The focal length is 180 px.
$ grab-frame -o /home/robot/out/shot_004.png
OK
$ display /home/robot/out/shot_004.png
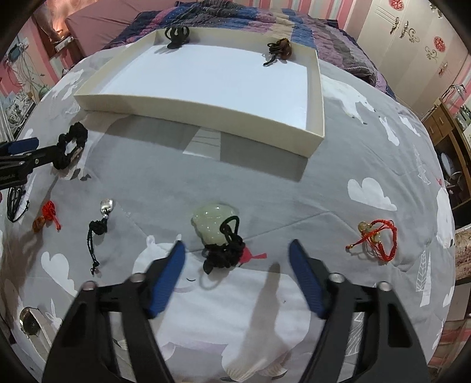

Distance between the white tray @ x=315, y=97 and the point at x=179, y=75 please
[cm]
18.7 cm
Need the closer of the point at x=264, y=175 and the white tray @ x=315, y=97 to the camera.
the point at x=264, y=175
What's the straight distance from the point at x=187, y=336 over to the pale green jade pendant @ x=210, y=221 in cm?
9.7 cm
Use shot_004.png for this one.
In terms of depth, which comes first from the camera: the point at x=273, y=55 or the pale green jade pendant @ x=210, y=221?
the pale green jade pendant @ x=210, y=221
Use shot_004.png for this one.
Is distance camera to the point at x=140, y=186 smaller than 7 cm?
no
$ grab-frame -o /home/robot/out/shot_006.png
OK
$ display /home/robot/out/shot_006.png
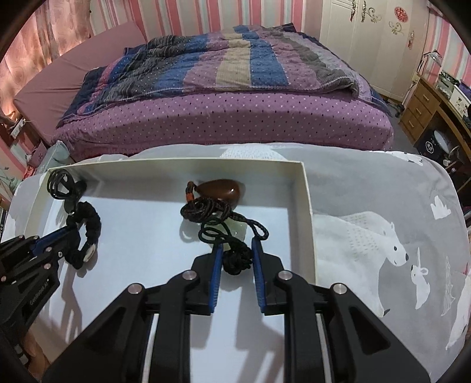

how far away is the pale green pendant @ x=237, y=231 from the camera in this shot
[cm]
13.2 cm
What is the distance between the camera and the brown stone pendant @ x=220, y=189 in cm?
14.7 cm
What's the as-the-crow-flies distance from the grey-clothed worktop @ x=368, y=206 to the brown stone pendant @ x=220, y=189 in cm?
14.5 cm
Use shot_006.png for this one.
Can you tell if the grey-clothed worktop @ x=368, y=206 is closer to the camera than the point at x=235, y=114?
yes
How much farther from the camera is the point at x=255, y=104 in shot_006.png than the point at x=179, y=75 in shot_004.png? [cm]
47.6 cm
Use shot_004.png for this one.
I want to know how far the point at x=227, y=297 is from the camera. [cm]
12.0 cm
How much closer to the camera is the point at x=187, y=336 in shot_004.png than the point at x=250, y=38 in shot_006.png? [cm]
99.9 cm
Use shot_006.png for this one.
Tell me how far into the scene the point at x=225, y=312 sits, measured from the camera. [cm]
11.3 cm
